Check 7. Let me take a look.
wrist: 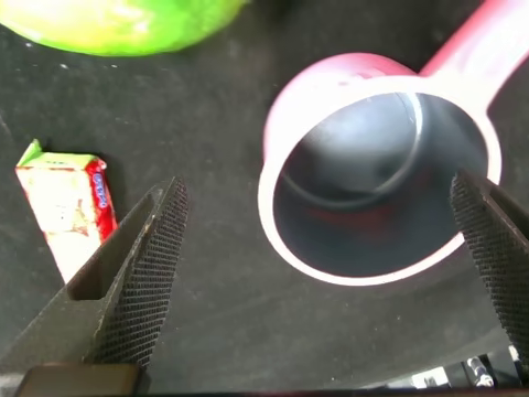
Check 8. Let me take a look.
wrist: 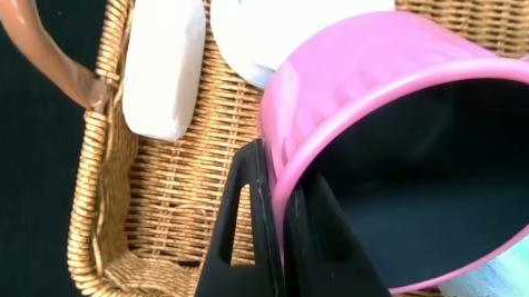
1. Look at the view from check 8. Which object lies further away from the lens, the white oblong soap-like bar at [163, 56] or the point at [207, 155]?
the point at [207, 155]
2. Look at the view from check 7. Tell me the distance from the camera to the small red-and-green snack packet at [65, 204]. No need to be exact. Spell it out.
seven inches
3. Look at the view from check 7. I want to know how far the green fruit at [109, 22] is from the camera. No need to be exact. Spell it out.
four inches
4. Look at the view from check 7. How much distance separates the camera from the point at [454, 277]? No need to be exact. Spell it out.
nine inches
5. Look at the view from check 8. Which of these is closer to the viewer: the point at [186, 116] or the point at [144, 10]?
the point at [144, 10]
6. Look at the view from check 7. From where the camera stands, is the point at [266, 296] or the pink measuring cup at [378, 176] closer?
the pink measuring cup at [378, 176]
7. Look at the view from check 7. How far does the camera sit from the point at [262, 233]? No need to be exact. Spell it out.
eight inches
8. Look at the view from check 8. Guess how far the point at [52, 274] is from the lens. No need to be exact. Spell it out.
eight inches
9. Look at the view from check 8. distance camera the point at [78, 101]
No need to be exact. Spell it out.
six inches
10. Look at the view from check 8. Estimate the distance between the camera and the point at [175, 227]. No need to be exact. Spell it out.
nine inches
